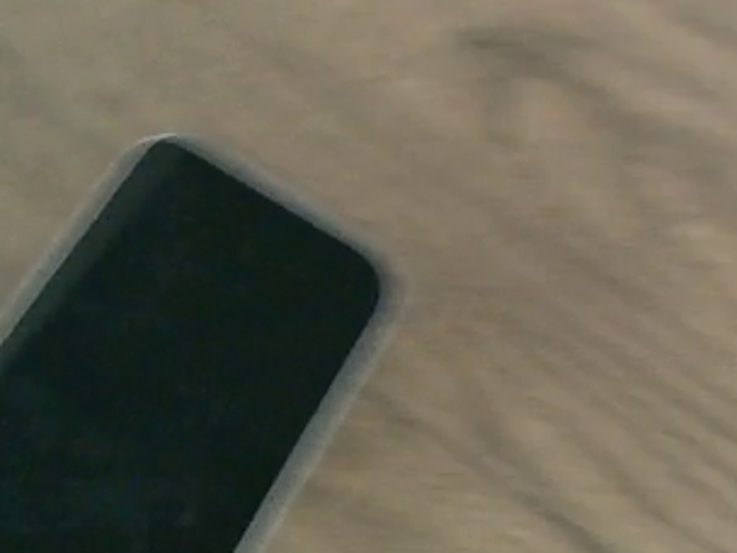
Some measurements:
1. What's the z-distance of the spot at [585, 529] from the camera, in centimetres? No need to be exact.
Close to 23 centimetres.
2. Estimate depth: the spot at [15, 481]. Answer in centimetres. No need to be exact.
That's 22 centimetres.
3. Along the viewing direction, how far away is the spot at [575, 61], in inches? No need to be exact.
10 inches from the camera.
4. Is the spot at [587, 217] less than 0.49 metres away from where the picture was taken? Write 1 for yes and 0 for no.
1
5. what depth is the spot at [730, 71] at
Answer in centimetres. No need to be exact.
27 centimetres.
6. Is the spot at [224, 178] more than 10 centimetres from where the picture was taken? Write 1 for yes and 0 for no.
1
